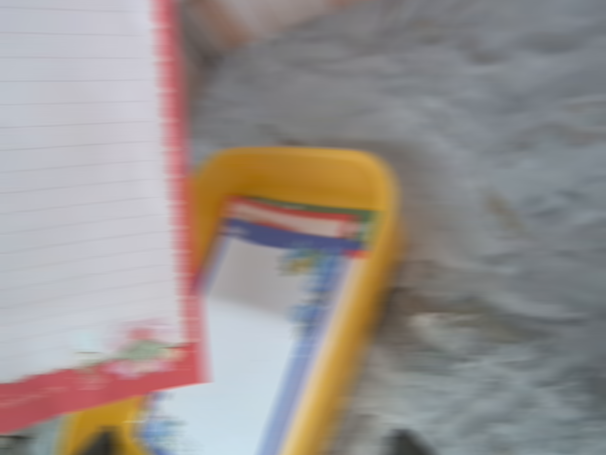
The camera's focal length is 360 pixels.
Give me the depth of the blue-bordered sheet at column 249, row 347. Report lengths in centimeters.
Around 35.8 centimeters.
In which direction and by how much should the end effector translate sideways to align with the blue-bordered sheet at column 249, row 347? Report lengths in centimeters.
0.8 centimeters left.
